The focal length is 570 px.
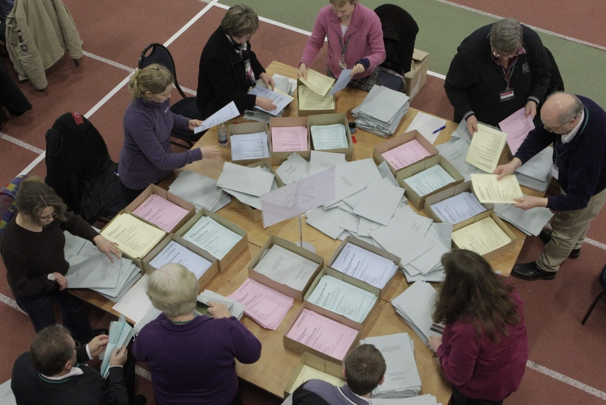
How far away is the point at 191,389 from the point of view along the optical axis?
9.99 feet

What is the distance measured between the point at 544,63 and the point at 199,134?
2833 millimetres

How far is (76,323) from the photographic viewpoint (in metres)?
3.99

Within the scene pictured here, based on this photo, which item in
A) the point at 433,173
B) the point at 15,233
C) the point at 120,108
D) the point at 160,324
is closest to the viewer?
the point at 160,324

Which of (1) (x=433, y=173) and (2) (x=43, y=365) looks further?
(1) (x=433, y=173)

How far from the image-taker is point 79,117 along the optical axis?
14.0 feet

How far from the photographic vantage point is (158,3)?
706cm

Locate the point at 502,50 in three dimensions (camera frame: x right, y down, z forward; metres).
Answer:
(1.41, -1.07, 3.98)

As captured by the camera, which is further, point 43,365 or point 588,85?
point 588,85

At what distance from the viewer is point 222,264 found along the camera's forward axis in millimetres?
3634

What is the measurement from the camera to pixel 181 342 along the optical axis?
9.32 ft

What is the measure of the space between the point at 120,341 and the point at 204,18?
457cm

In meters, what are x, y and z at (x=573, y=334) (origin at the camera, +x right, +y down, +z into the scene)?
(2.03, 0.99, 4.24)

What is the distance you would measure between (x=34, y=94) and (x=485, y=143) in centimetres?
473

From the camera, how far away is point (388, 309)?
11.5 ft

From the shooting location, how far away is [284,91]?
4.76m

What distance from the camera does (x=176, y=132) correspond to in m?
4.91

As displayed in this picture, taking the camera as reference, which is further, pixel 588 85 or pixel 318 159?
pixel 588 85

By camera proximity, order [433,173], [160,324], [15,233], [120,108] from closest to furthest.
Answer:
1. [160,324]
2. [15,233]
3. [433,173]
4. [120,108]

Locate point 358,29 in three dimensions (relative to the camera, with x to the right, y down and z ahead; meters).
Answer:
(0.45, -1.39, 4.56)

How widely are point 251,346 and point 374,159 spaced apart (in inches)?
73.4

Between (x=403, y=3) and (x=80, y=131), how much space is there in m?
4.38

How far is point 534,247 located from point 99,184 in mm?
3617
